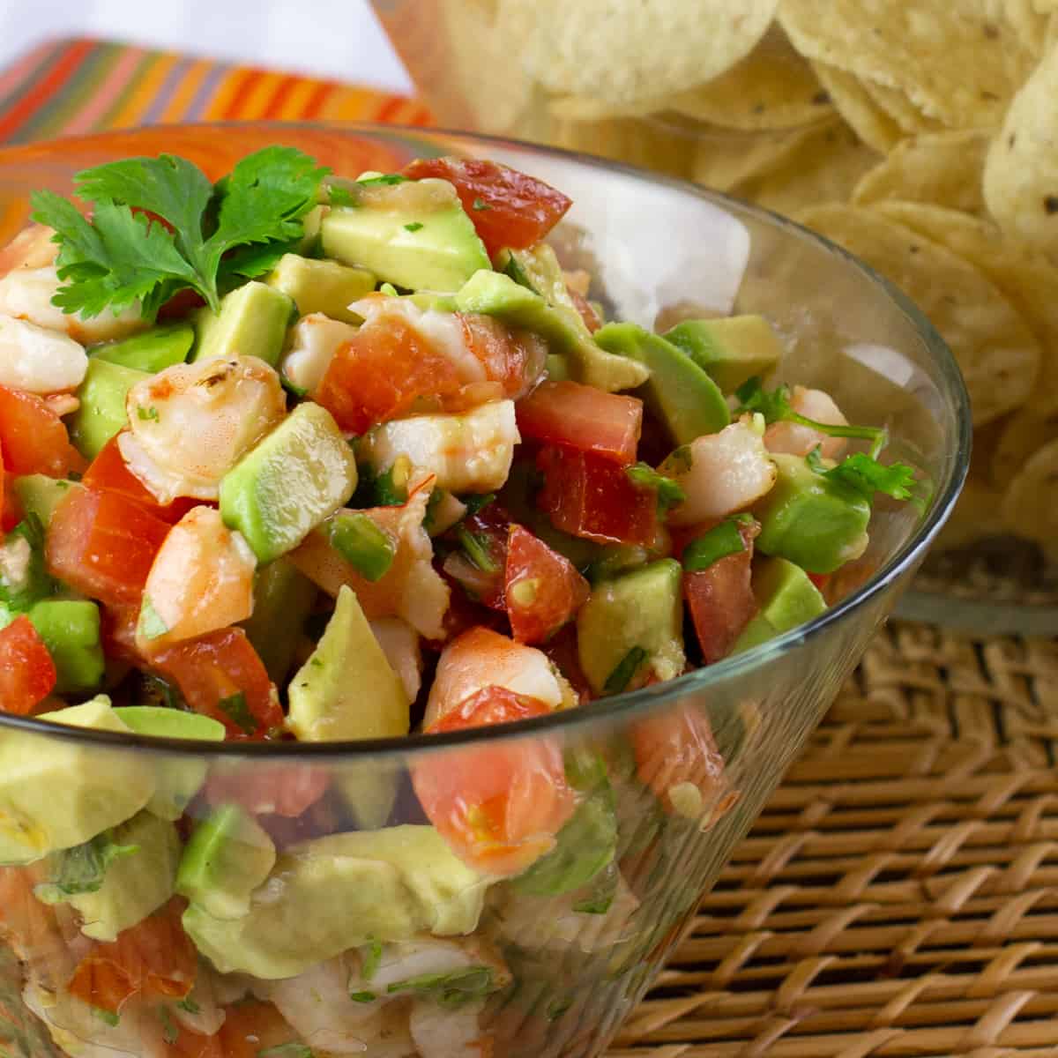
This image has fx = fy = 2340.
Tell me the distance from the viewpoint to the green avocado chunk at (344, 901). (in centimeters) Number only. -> 28.5
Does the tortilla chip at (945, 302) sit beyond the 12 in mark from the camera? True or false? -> true
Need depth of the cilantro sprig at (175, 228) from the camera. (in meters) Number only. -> 0.355
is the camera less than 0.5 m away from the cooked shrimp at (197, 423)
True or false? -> true
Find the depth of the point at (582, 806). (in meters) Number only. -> 0.294
